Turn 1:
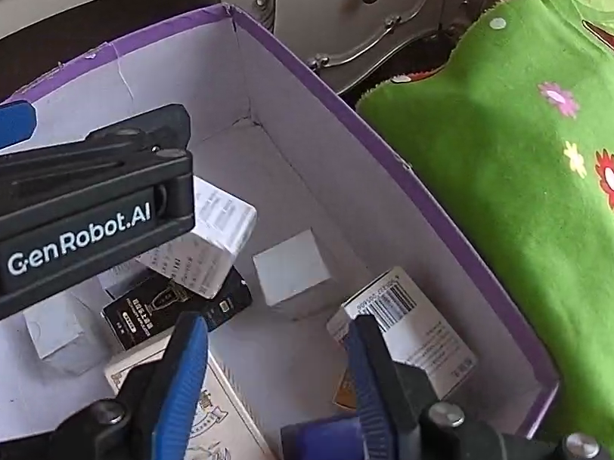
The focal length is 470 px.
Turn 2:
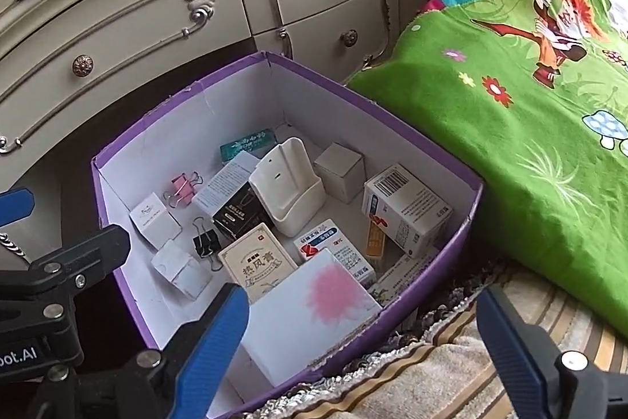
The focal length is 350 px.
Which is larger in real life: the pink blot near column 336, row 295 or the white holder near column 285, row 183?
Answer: the white holder
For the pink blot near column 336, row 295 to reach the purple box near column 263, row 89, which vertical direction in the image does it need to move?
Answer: up
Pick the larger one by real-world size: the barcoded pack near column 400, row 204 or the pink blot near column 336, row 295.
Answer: the barcoded pack
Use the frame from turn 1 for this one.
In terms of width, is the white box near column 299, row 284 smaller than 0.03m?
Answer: no
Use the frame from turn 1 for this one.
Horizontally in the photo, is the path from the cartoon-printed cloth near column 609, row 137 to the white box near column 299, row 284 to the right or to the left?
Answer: left
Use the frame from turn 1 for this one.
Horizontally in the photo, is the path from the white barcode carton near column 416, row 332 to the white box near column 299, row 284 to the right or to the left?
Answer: left
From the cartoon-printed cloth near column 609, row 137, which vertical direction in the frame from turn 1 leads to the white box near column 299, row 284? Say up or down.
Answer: down
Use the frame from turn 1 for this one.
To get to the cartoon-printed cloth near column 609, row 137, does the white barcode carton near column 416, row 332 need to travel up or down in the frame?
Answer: up
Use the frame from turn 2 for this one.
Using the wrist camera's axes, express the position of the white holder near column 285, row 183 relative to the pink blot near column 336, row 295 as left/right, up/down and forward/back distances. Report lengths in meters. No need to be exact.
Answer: 0.06m left, 0.07m up and 0.11m forward
